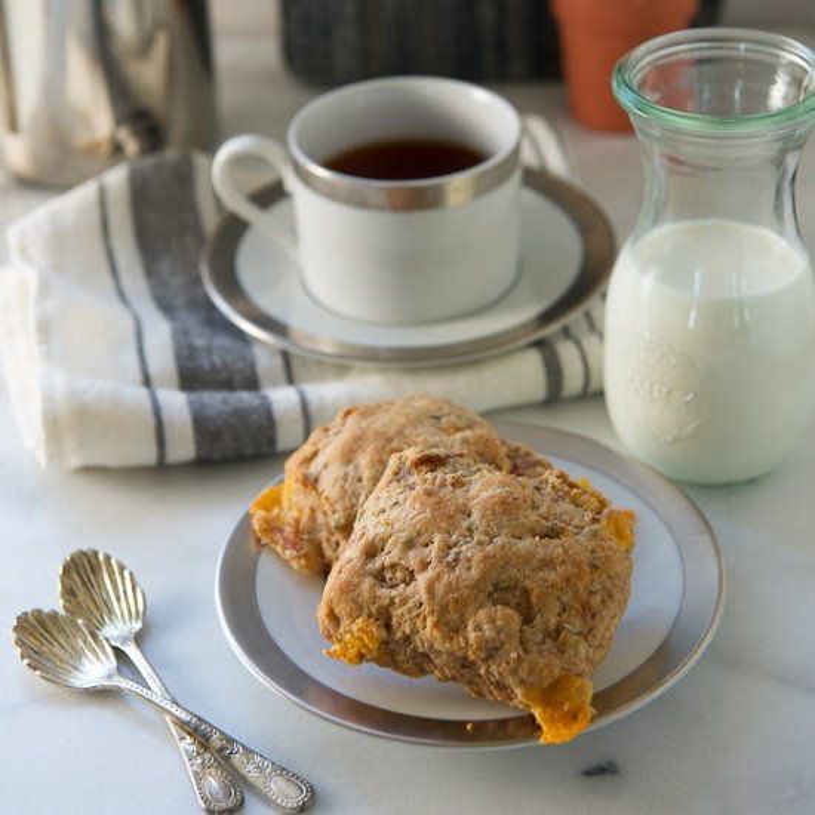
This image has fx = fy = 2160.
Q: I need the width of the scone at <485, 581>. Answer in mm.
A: around 82 millimeters
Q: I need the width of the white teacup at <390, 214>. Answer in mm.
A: around 91 millimeters
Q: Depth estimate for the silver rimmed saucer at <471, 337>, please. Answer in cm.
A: around 79.5 centimeters
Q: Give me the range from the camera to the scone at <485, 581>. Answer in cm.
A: around 62.0 centimeters
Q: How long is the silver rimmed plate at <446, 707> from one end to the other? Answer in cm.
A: around 14.8 centimeters
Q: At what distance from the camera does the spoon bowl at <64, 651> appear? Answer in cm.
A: around 68.2 centimeters
